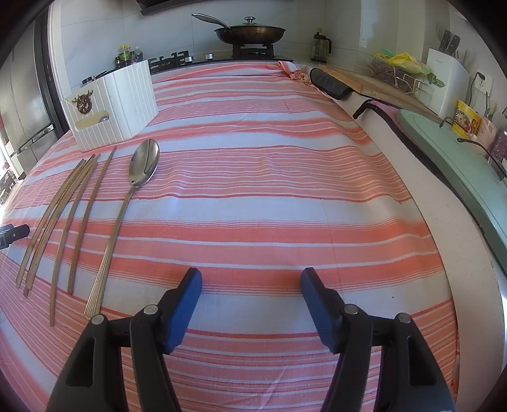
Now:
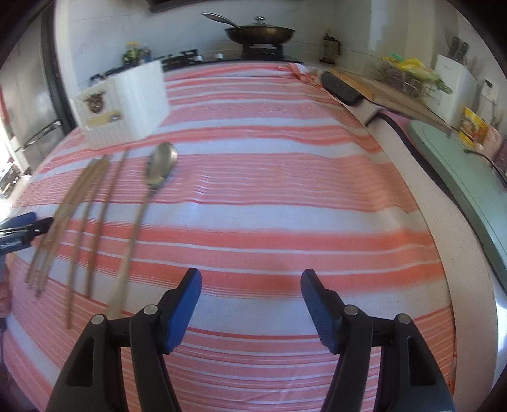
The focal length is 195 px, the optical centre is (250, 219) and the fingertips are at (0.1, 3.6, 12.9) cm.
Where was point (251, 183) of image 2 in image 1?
[232, 177]
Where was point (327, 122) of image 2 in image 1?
[315, 115]
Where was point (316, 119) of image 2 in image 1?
[303, 113]
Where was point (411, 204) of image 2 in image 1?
[404, 194]
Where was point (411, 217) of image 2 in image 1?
[404, 207]
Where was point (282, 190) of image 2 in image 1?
[265, 182]
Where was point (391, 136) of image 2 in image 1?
[381, 126]
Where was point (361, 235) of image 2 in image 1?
[350, 227]
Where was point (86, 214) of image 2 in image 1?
[72, 213]
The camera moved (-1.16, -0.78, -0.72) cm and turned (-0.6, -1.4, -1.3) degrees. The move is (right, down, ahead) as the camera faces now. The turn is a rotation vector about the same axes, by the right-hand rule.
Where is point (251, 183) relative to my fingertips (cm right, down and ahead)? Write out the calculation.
In image 1: (232, 177)
Lens distortion: small
Without the rotation = (232, 177) rotated by (0.6, 1.4, 1.3) degrees = (238, 175)
Shift in x = 238 - 251 = -13 px
Pixels from centre = 238 - 250 = -12 px
Depth = (focal length · move right - pixels from centre · move ahead) / shift = (195 · (-1.16) - (-12) · (-0.72)) / (-13) = (-226.2 - 8.64) / (-13) = -234.84 / (-13) = 18.1 cm
Right of the camera = (x - centre x) · depth / focal length = (251 - 250) · 18.1 / 195 = 0.1 cm
Down from the camera = (y - centre y) · depth / focal length = (183 - 219) · 18.1 / 195 = -3.3 cm
From the fingertips = (right, down, depth) - fingertips = (0.1, -3.3, 18.1) - (0.1, 3.6, 12.9) = (0.0, -6.9, 5.2) cm
Would the fingertips close on that exact spot? no
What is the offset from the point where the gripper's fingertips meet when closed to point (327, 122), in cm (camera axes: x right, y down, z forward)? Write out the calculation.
In image 1: (315, 115)
Lens distortion: too large to triangulate
Estimated depth ≈ 26.6 cm
Right of the camera ≈ 12.4 cm
Down from the camera ≈ -15.5 cm
From the fingertips = (right, down, depth) - fingertips = (12.4, -15.5, 26.6) - (0.1, 3.6, 12.9) = (12.3, -19.1, 13.7) cm
Would the fingertips close on that exact spot? no
